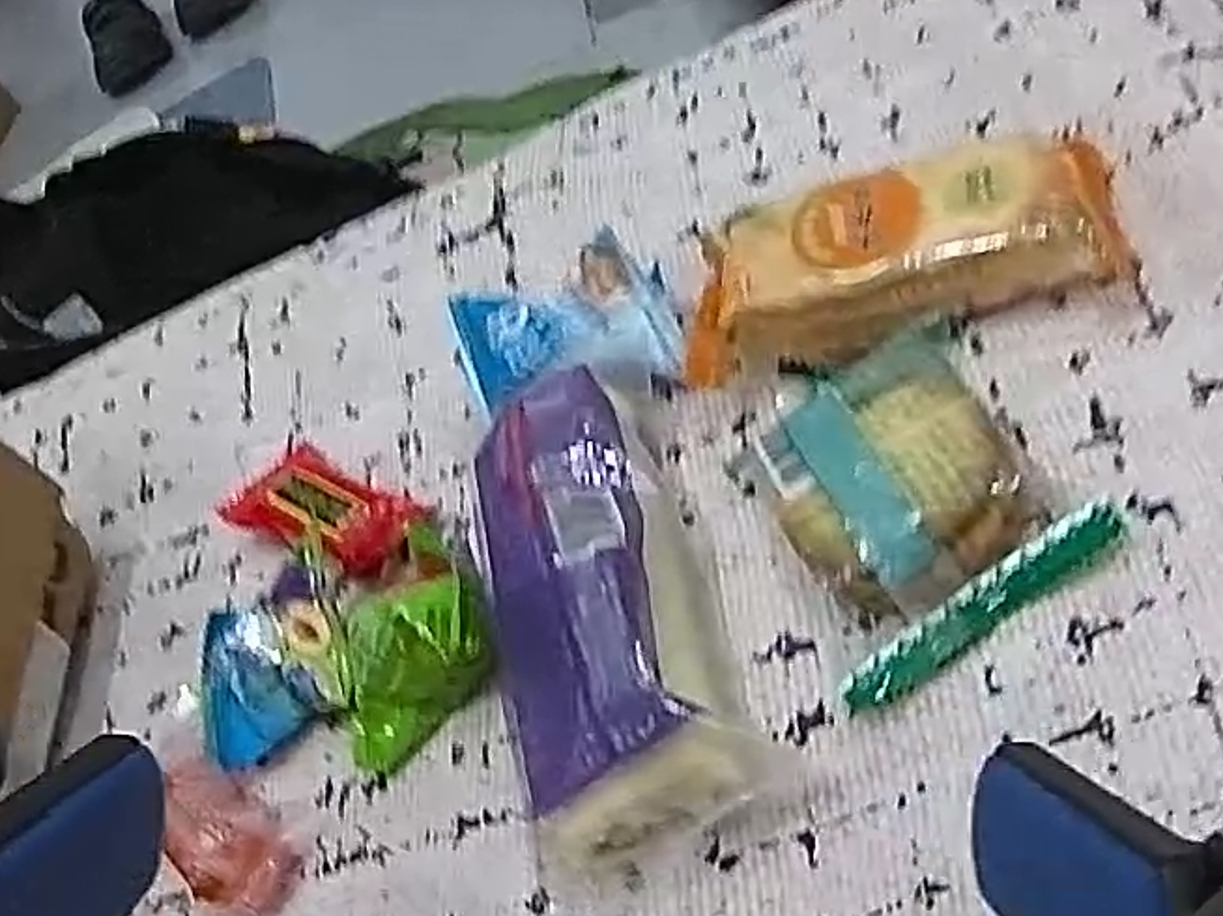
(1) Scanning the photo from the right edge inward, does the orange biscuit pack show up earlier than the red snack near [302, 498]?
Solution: yes
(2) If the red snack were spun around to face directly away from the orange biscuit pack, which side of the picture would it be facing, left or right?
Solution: left
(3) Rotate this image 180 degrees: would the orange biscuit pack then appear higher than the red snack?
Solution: no
